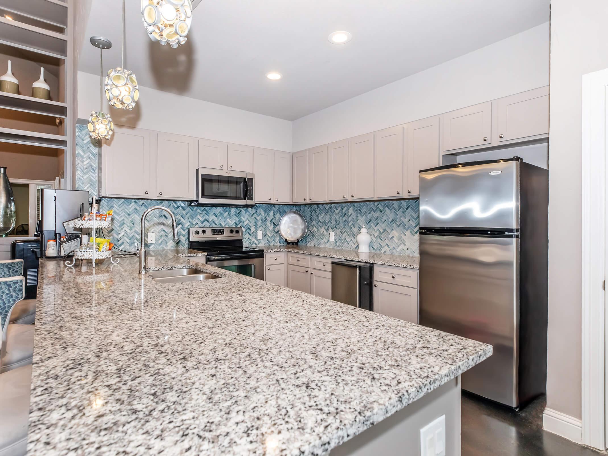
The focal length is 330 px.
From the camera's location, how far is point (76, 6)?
325 cm

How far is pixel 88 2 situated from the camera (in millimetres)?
2234

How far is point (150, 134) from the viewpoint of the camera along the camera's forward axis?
3464 millimetres

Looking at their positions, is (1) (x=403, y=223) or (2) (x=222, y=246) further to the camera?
(2) (x=222, y=246)

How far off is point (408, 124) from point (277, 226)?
7.66ft

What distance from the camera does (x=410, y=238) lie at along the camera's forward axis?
3390 millimetres

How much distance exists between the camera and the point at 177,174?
11.9 ft

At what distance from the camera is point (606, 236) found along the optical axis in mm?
1709

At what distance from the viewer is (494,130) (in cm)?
248

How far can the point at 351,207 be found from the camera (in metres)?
4.08

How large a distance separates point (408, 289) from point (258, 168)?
2429 millimetres

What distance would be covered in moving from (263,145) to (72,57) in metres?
2.27

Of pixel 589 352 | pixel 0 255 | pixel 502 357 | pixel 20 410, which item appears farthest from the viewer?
pixel 0 255

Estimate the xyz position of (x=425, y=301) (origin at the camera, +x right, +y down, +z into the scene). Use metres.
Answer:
(0.93, 0.56, 2.51)

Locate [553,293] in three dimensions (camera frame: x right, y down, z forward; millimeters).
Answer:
(1479, 390, 1931)

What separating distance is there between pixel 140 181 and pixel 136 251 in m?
0.74

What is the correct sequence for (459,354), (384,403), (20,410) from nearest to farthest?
(384,403) → (459,354) → (20,410)

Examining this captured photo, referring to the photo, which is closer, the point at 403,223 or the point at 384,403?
the point at 384,403

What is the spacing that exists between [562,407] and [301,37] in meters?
2.95

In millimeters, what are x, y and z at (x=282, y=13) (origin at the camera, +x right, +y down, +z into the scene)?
(-140, -1416, 2186)

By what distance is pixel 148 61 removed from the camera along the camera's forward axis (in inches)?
113

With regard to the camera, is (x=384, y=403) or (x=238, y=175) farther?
(x=238, y=175)

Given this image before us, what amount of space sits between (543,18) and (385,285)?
2.27m
